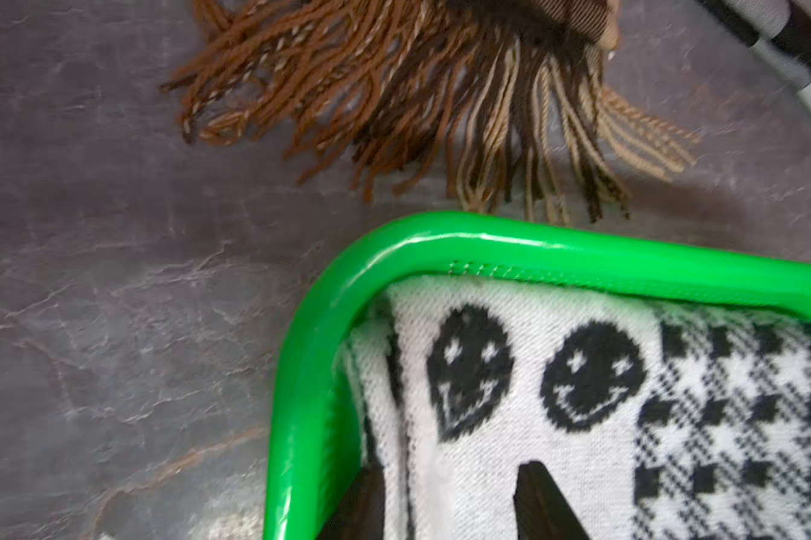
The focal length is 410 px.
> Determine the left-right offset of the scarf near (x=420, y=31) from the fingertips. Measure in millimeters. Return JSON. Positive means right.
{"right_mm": -20}
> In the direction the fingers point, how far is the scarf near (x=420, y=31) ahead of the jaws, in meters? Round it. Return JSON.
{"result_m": 0.23}
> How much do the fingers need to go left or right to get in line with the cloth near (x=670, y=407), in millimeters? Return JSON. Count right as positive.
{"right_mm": 123}
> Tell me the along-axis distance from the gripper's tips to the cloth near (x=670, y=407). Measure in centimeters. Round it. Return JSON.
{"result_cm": 10}
